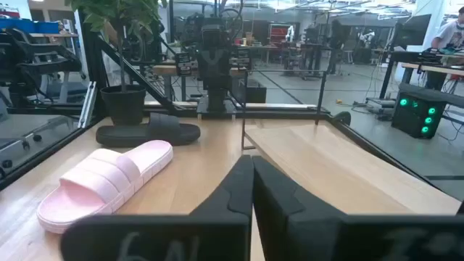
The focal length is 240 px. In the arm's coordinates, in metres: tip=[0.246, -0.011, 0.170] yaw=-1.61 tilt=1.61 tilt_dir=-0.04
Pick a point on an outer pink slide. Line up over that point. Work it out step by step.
Outer pink slide: pixel (98, 185)
Going straight down, the gripper lands: below the image
Offset right in the image: about -0.188 m
Offset up in the image: about 0.184 m
Image right, in the arm's axes = (cos(yaw), sin(yaw)) = (cos(-1.61), sin(-1.61)) = (-0.039, -0.999)
Image up, in the arm's axes = (-sin(yaw), cos(yaw)) = (0.999, -0.039)
Move = offset right * image right + offset up * image up = -0.188 * (-0.039, -0.999) + 0.184 * (0.999, -0.039) = (0.191, 0.181) m
New position = tip + move = (0.246, -0.011) + (0.191, 0.181) = (0.437, 0.170) m
Length of the move = sqrt(0.191^2 + 0.181^2) = 0.263 m
Lined up to begin with (within 0.02 m)? 0.263 >= 0.02, so no
